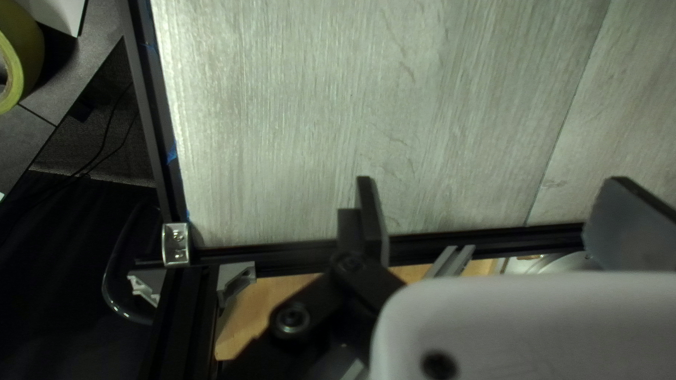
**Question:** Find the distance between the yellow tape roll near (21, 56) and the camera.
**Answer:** About 307 mm from the camera.

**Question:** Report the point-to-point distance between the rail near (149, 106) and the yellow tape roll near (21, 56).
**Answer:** 149 mm or so.

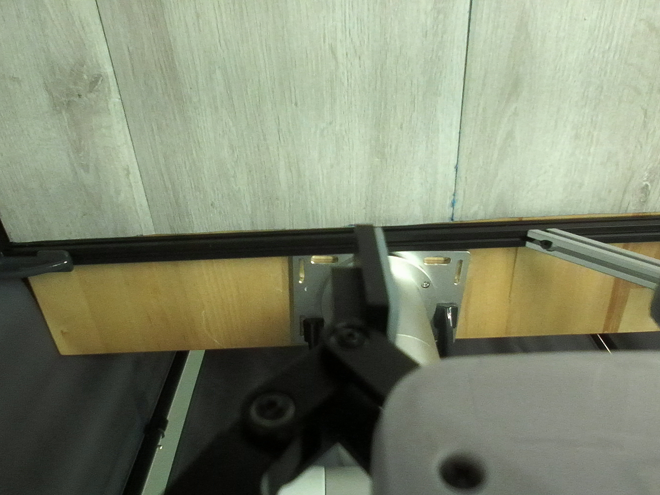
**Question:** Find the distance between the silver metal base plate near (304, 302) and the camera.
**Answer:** About 554 mm from the camera.

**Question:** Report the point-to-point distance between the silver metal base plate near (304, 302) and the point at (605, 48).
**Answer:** 373 mm or so.

